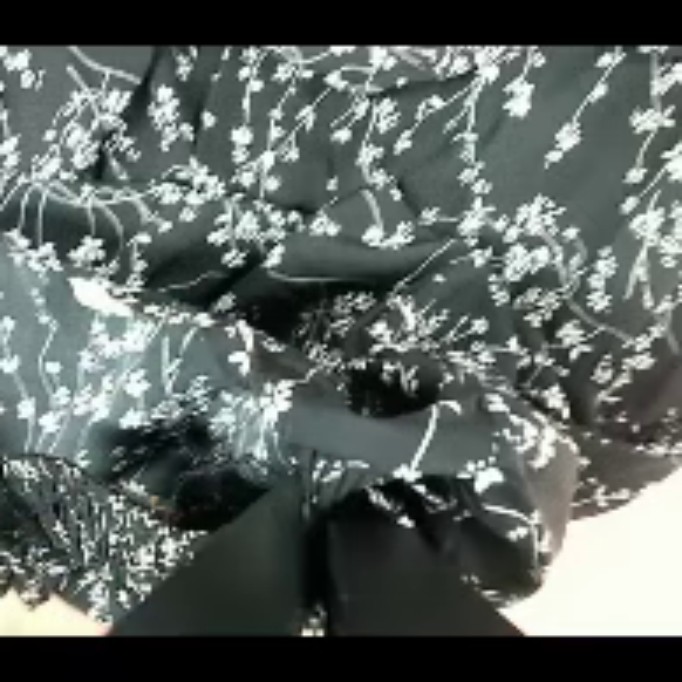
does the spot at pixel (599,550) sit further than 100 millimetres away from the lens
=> yep
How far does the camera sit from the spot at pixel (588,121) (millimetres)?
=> Roughly 304 millimetres.
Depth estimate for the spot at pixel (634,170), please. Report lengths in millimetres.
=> The spot at pixel (634,170) sits about 302 millimetres away.
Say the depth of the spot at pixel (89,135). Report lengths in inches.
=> Approximately 11.8 inches.
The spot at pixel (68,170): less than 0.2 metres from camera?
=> nope
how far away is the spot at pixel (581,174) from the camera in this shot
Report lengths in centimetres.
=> Around 30.5 centimetres.
